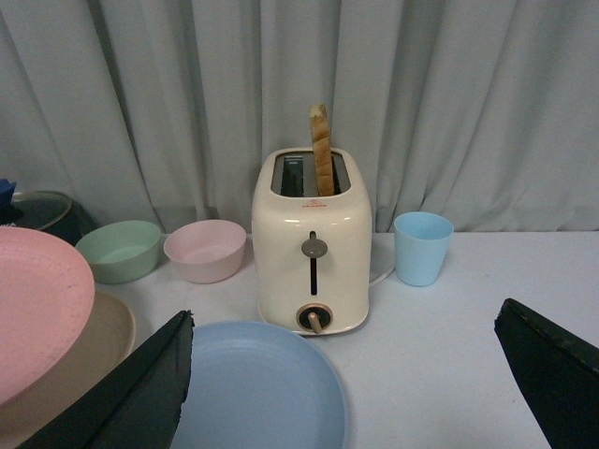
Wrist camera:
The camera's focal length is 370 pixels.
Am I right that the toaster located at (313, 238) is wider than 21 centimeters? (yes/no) no
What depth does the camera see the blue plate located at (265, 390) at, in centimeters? Around 36.6 centimeters.
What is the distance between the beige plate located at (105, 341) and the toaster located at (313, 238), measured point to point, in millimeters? Somewhere around 268 millimeters.
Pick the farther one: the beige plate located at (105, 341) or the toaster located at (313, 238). The beige plate is deeper.
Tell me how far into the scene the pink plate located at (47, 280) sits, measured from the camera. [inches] Estimated at 14.5 inches.
